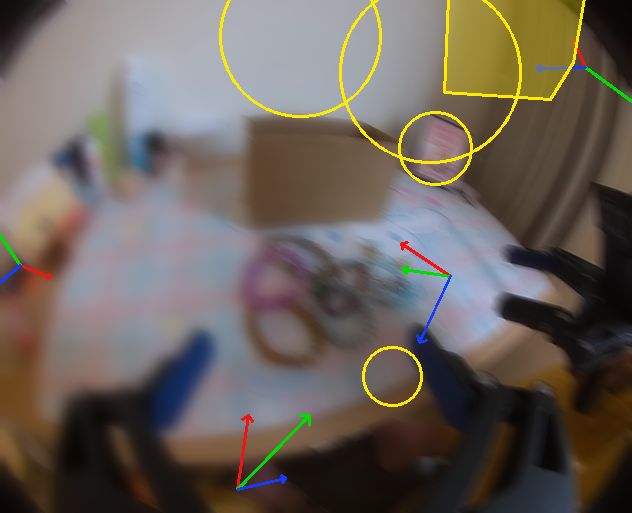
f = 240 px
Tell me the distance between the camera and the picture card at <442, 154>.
42.4 cm.

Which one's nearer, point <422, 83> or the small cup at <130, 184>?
The small cup at <130, 184>.

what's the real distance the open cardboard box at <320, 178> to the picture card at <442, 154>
35.3 cm.

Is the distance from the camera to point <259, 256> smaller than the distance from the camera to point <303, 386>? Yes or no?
No.

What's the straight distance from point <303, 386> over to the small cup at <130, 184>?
34.5 cm.

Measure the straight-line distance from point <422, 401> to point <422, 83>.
61.8 cm.

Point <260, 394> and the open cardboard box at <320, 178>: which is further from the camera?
The open cardboard box at <320, 178>.

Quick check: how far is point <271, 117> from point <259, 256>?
17.4 cm.

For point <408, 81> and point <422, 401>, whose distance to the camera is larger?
Point <408, 81>.

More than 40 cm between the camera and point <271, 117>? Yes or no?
No.

